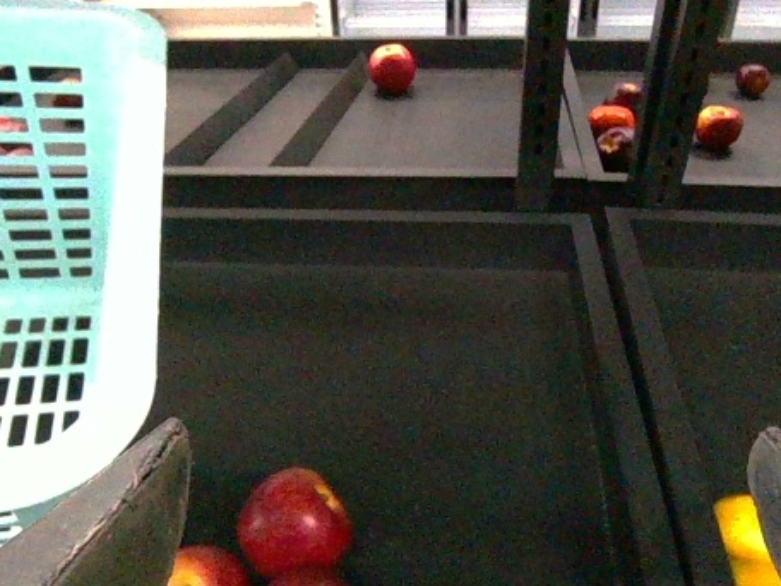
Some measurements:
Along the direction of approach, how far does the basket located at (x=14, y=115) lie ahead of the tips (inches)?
Approximately 10.9 in.
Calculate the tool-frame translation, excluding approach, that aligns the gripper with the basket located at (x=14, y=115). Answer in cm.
It's 21.8 cm left and 2.6 cm down.
